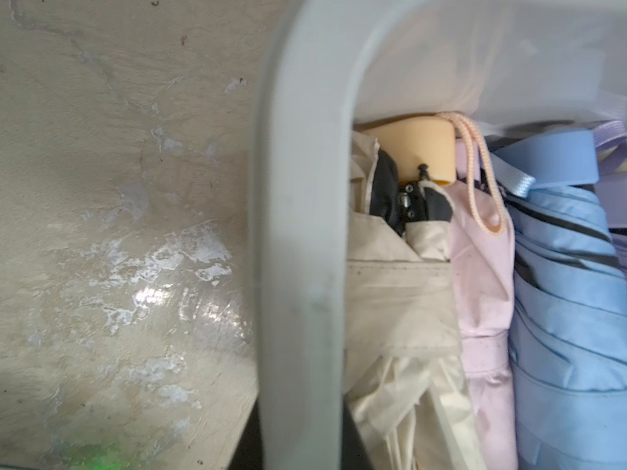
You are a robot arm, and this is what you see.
Q1. Between pixel (171, 452) and pixel (22, 202), what's closest to the camera?
A1. pixel (22, 202)

Q2. I want the one farther from the camera, pixel (60, 207) or pixel (200, 447).
A2. pixel (200, 447)

Q3. Estimate the camera's range to pixel (66, 344). Measure in millimeters.
A3. about 171 millimetres

Q4. In this picture, how far from the camera is pixel (194, 427), in millimeters?
A4. about 197 millimetres

Q5. Pixel (60, 207) to pixel (22, 202), how far, in millimeters?
A5. about 18 millimetres

Q6. Pixel (28, 248) is how far from the camera, in millimeters?
A6. about 158 millimetres

Q7. Distance from pixel (171, 452) to pixel (200, 447), in millimeters?
A7. about 17 millimetres

